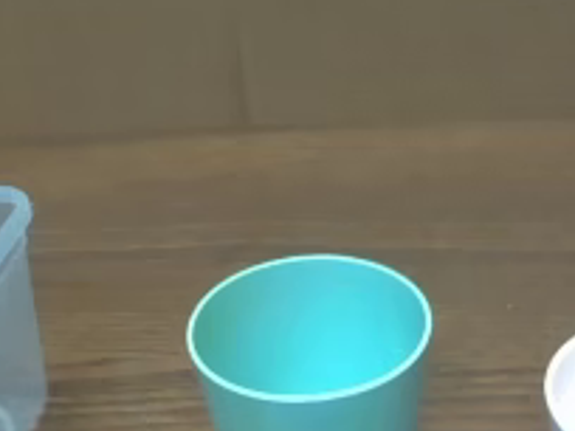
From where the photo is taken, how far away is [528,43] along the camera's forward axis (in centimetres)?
59.1

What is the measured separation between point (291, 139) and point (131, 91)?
0.380 ft

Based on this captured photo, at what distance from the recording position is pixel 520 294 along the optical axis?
1.481 ft

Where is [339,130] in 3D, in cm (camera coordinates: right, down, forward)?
(3.3, -5.8, 63.0)

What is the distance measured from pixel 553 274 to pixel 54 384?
0.24m

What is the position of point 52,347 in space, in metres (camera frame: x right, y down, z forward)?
(-0.114, 0.064, 0.435)

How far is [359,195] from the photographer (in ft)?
1.81

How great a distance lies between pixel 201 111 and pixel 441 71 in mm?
160

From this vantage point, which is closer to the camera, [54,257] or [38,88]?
[54,257]

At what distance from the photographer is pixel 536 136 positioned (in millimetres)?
601

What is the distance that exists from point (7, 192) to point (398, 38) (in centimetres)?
31.5

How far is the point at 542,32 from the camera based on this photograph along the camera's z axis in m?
0.59

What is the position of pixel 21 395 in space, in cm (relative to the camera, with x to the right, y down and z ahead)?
(-10.9, 7.4, 36.5)

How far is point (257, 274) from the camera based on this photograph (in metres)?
0.33

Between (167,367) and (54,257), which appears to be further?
(54,257)

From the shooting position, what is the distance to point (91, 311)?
0.46 m

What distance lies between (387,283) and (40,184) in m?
0.34

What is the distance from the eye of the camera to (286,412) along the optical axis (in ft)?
0.89

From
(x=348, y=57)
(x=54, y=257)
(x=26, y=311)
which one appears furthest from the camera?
(x=348, y=57)

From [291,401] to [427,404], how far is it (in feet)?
0.45

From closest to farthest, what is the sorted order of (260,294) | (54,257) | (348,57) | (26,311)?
(260,294), (26,311), (54,257), (348,57)

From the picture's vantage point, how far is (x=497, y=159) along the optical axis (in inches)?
22.76
